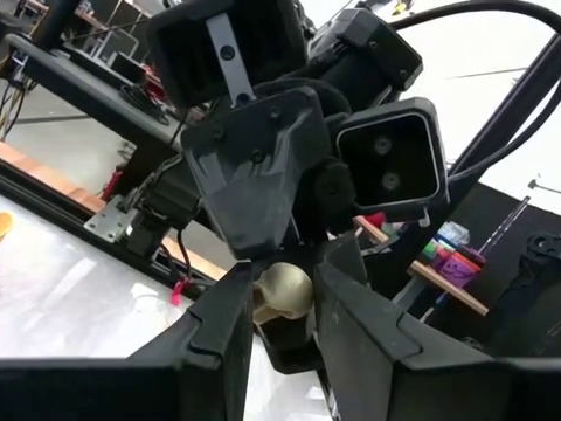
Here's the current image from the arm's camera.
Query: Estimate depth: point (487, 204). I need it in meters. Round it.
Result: Its depth is about 2.90 m.
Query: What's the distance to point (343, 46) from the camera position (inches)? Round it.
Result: Looks like 9 in.
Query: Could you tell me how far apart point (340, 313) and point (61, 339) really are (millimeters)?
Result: About 371 mm.
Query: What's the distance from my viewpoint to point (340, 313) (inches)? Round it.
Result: Point (340, 313) sits about 3 in away.
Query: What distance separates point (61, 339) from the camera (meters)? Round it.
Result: Maybe 0.35 m.
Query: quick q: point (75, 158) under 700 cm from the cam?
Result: Yes
